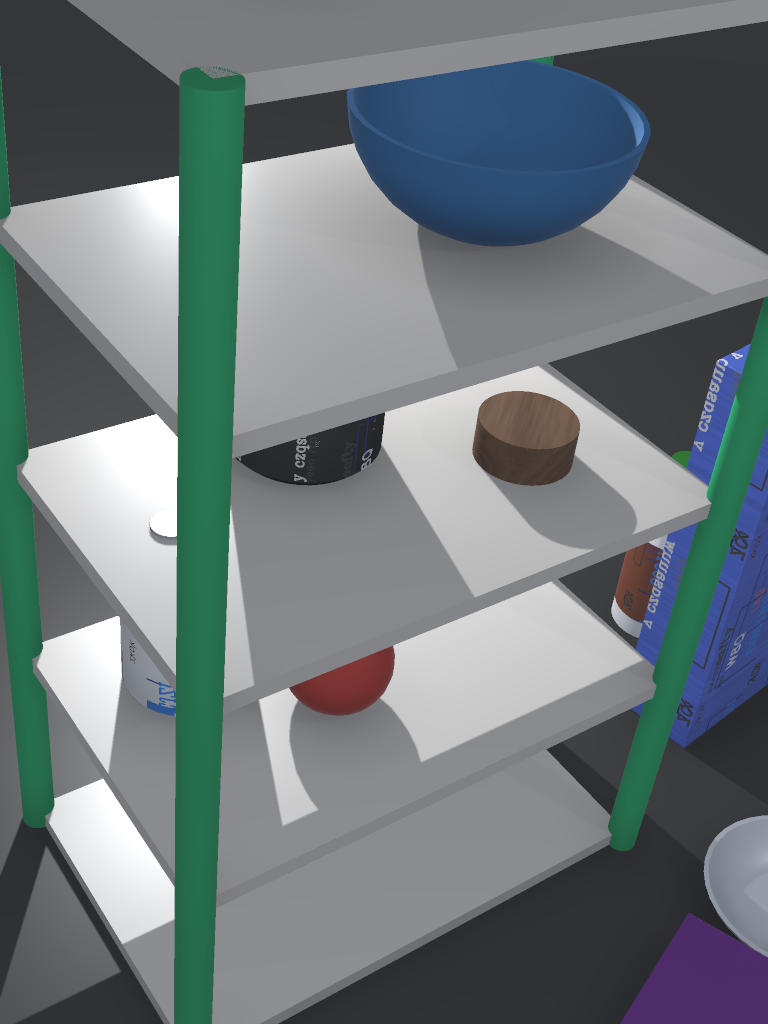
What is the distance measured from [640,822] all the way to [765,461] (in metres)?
0.24

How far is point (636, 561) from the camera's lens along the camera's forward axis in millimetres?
1043

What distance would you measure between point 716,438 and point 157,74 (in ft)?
4.12

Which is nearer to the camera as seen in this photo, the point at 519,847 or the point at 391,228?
the point at 391,228

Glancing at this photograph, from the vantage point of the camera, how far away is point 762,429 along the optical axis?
2.322ft

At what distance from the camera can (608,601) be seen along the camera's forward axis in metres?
1.10

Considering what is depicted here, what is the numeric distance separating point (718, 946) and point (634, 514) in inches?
10.94

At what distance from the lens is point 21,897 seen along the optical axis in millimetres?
838

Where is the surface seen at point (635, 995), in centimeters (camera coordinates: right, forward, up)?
(14.8, 82.5, -28.5)

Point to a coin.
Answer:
[164, 524]

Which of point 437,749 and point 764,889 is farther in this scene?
point 764,889

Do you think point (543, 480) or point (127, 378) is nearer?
point (127, 378)

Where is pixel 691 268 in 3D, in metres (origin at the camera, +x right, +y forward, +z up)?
(0.143, 0.654, 0.114)

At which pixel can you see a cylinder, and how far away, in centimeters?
(525, 438), 72.9 centimeters

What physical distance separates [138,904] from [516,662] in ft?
0.87

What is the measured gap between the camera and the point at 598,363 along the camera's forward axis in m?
1.39

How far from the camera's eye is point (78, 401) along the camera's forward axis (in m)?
1.25

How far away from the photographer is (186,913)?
2.169 feet

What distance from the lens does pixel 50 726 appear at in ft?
3.10
